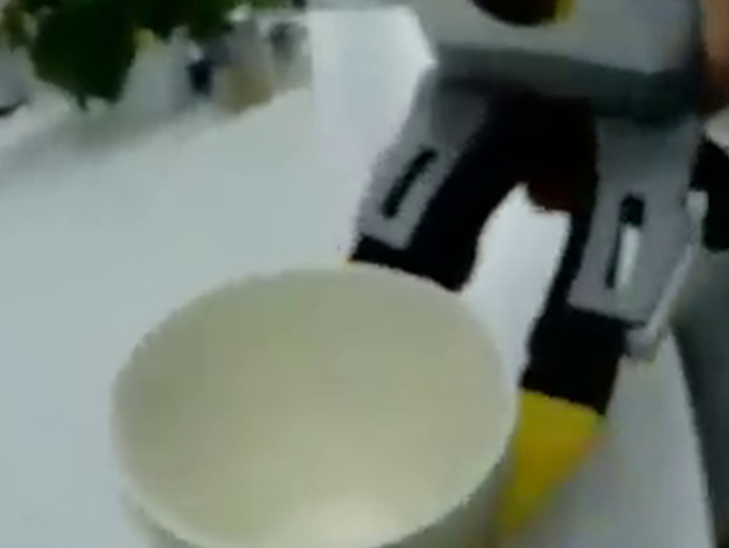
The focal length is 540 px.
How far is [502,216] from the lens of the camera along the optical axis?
0.374m

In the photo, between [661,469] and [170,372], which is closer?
[170,372]

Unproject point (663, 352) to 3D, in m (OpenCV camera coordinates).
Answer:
(0.155, 0.035, 0.249)

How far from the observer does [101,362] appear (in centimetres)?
27.3

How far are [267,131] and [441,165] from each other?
17.94 inches

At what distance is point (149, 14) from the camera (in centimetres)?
57.9

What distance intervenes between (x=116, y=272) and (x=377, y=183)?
258 millimetres

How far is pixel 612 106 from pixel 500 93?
0.035 metres

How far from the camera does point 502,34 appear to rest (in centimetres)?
12.8

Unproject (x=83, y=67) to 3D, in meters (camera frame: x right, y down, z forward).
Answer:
(-0.336, -0.267, 0.578)

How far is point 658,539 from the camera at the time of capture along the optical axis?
6.52 inches

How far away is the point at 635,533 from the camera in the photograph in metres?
0.170

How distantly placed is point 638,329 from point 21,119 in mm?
1216

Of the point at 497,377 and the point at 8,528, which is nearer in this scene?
the point at 497,377

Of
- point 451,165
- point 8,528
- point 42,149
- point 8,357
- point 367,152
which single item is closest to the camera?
point 451,165

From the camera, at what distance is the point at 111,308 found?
0.317 metres

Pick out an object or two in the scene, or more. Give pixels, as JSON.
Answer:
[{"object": "paper cup", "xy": [315, 444]}]

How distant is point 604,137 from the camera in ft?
0.467
